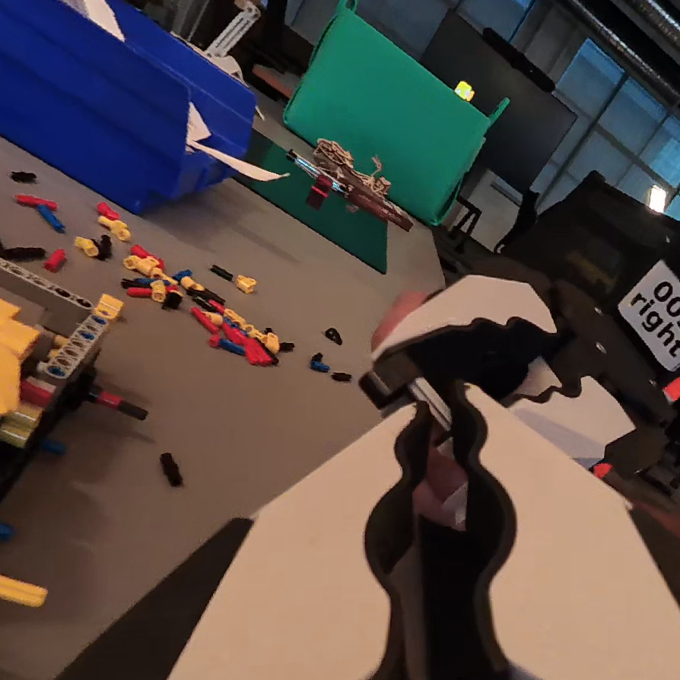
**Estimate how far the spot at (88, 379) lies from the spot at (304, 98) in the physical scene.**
Estimated: 128.7 cm.

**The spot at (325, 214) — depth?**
Around 92.0 cm.

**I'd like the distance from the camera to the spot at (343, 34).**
The spot at (343, 34) sits about 141.3 cm away.

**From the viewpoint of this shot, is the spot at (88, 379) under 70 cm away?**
Yes

